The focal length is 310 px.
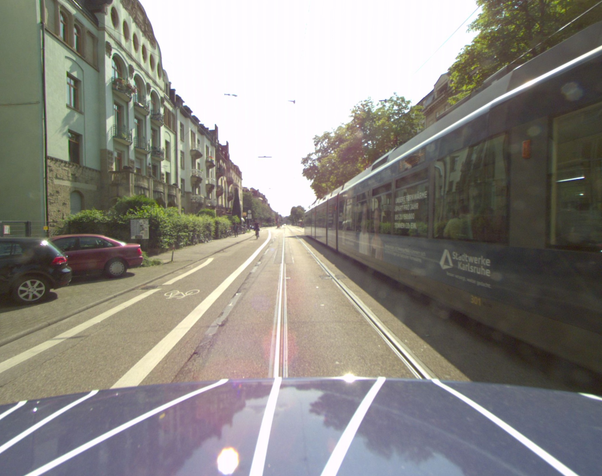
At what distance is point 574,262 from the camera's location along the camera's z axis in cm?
275

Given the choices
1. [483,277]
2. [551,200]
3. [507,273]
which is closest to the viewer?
[551,200]

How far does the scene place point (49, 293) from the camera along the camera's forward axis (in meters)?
6.34

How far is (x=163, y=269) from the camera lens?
11.8 m

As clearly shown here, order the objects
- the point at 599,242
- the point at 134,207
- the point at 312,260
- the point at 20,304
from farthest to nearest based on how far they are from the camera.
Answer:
the point at 134,207 → the point at 312,260 → the point at 20,304 → the point at 599,242

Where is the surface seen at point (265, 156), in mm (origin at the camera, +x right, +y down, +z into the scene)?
(-4208, -9340, 34484)

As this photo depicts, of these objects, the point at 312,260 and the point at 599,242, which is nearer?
the point at 599,242

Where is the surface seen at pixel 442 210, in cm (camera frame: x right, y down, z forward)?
(206, -42, 470)

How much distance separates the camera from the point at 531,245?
3736mm

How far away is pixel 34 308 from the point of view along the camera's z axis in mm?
6102

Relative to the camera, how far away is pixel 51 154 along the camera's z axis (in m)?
15.5

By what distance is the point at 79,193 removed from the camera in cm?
1794

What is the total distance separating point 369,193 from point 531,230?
5.43 meters

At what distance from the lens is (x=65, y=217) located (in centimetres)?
1668

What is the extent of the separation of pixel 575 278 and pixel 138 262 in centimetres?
1034

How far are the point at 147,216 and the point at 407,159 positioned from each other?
46.8 feet

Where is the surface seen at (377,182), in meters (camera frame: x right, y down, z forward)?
(1.90, -1.42, 7.88)

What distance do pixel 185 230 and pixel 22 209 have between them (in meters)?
8.54

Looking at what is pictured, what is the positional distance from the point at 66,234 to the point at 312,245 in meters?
15.3

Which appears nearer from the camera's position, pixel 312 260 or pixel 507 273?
pixel 507 273

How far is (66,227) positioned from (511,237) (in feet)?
67.8

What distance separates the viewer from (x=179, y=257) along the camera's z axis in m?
15.3

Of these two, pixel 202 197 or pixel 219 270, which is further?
pixel 202 197
